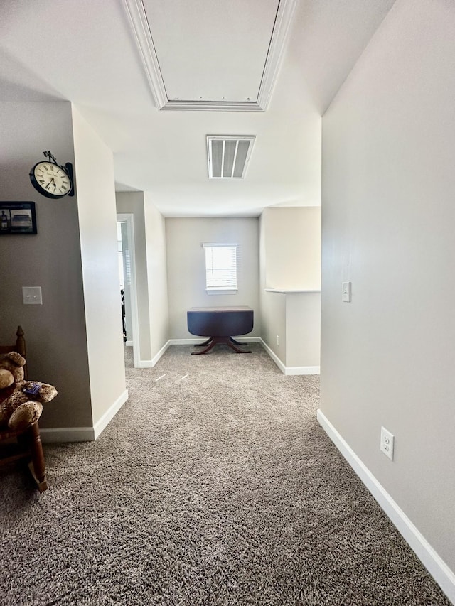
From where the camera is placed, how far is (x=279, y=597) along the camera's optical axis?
2.95ft

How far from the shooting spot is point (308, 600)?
34.9 inches

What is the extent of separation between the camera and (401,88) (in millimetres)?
1078

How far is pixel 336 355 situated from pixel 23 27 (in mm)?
2369

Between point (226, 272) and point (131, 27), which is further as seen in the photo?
point (226, 272)

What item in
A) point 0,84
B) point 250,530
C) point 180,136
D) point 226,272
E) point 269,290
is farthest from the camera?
point 226,272

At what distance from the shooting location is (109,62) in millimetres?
1371

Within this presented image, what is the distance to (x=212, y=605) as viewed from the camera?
0.88 metres

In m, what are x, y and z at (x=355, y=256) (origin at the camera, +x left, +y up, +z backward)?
(-0.73, 0.26, -1.49)

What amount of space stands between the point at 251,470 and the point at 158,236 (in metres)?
3.53

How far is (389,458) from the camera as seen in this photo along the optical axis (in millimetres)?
1209

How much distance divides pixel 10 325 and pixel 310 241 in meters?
3.90

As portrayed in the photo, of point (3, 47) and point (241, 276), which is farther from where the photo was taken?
point (241, 276)

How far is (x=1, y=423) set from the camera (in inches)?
53.4

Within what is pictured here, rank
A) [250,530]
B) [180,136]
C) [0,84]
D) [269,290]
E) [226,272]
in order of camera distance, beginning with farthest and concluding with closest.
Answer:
1. [226,272]
2. [269,290]
3. [180,136]
4. [0,84]
5. [250,530]

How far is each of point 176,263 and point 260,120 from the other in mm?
3154

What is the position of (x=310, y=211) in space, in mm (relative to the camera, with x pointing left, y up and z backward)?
(-1321, 1463, -4160)

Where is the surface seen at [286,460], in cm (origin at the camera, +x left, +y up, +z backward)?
(-36, -97, -160)

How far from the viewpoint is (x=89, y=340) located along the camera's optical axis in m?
1.86

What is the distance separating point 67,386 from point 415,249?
86.1 inches

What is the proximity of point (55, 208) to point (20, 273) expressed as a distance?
0.50 meters

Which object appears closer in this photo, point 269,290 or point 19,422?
point 19,422

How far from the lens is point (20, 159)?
1713 mm
